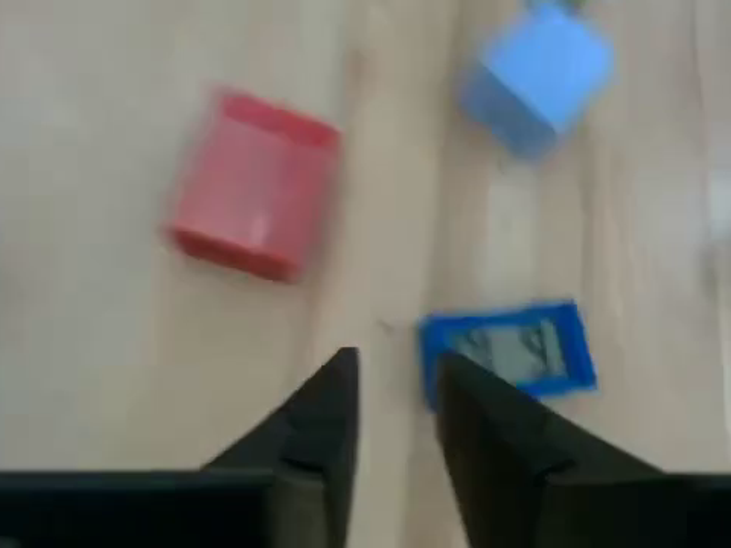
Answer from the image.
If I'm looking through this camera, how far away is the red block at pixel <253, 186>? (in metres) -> 0.17 metres
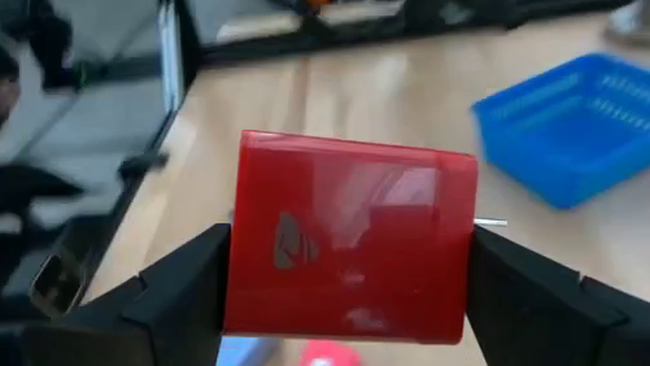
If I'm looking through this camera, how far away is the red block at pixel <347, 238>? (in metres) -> 0.09 metres
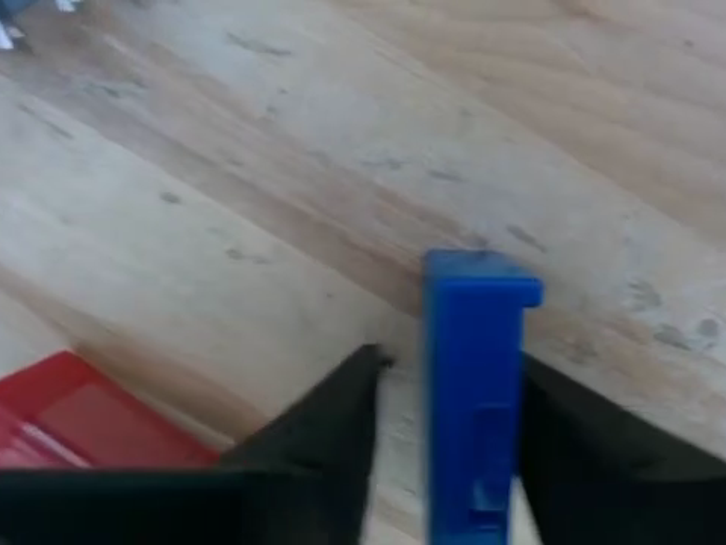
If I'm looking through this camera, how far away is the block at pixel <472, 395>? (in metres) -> 0.08 metres
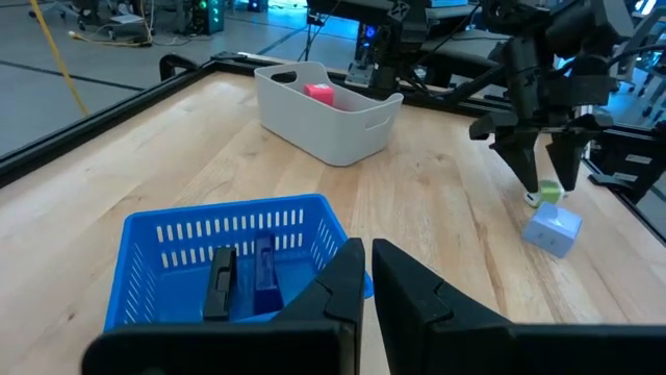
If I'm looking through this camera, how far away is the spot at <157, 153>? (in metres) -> 0.43 metres
